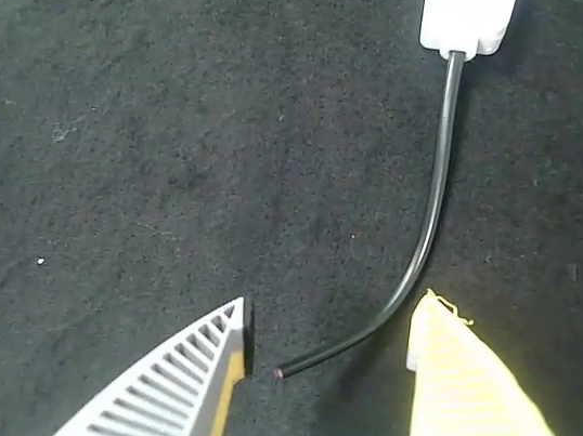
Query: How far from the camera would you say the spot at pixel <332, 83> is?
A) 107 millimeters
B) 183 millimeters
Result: B)
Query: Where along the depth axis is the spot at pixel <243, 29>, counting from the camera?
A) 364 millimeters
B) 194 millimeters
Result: B)
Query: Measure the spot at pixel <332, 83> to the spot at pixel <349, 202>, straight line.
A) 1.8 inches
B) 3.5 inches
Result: A)
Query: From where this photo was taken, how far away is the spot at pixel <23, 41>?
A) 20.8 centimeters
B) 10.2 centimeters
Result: A)
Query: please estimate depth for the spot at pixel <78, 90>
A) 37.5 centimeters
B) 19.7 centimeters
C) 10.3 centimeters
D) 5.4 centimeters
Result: B)
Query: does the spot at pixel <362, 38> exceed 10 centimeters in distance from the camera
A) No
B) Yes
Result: B)
